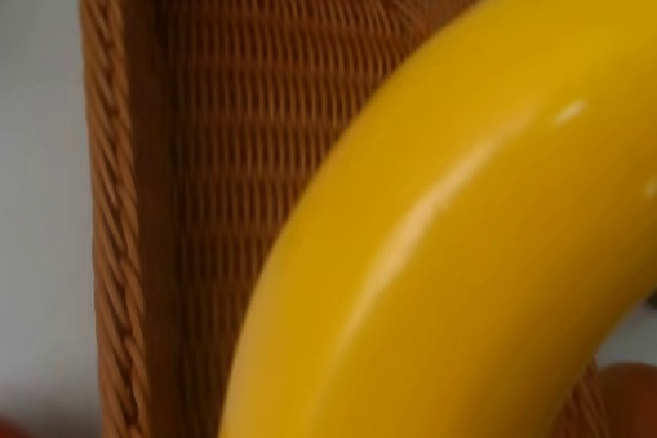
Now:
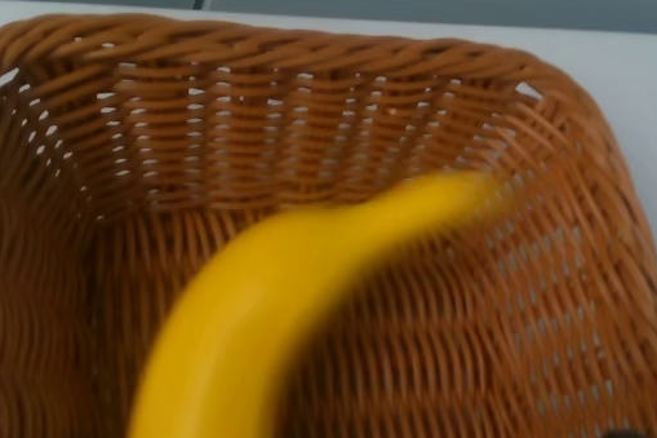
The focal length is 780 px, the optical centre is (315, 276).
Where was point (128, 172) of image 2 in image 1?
out of view
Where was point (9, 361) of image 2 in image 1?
[129, 34]
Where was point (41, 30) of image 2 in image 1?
out of view
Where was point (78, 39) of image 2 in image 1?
out of view
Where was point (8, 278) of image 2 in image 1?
out of view
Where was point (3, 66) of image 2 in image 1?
out of view
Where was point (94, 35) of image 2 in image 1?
out of view
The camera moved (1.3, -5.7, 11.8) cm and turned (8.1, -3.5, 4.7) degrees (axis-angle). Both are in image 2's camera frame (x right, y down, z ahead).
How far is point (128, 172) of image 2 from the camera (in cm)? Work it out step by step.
In image 1: out of view, so can't triangulate
Estimated depth ~ 23.1 cm
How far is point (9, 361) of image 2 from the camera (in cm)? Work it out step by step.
In image 1: (129, 34)
Lens distortion: small
With the camera's turn undone = (129, 34) rotated by (-8.1, 3.5, -4.7) degrees = (170, 166)
Parallax in y = 166 - 361 = -195 px
Pixels from centre = 166 - 276 = -110 px
Depth = (focal length * move down - pixels from centre * move ahead) / parallax = (780 * (-5.7) - (-110) * 11.8) / (-195) = (-4446 - (-1298)) / (-195) = -3148 / (-195) = 16.1 cm
